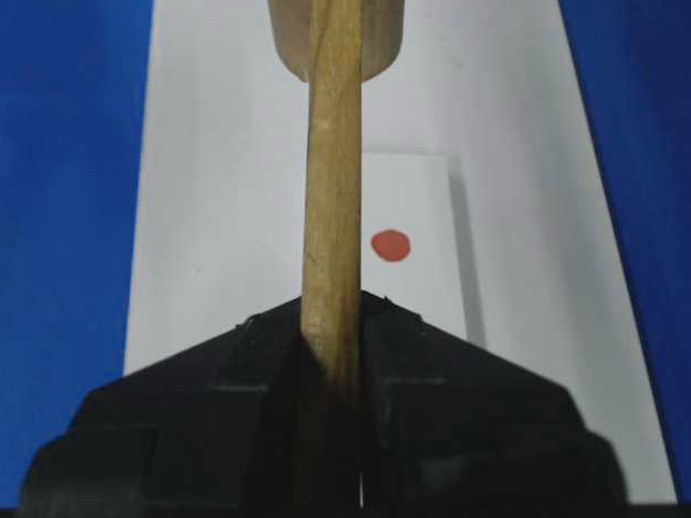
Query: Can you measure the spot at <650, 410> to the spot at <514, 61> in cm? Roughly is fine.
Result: Estimated: 19cm.
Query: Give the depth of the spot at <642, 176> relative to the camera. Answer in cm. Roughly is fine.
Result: About 36cm.
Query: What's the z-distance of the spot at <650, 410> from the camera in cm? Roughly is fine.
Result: Depth: 30cm.
